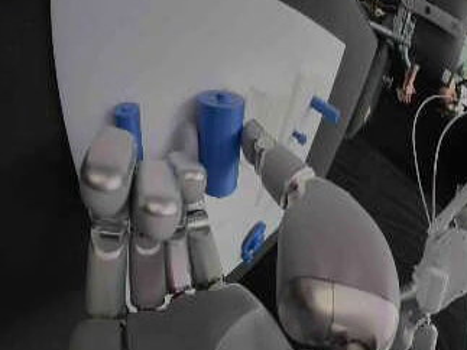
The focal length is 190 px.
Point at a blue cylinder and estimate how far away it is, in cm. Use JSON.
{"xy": [220, 113], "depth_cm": 11.8}
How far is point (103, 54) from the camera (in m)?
0.079
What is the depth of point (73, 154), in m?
0.091
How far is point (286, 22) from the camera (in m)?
0.152
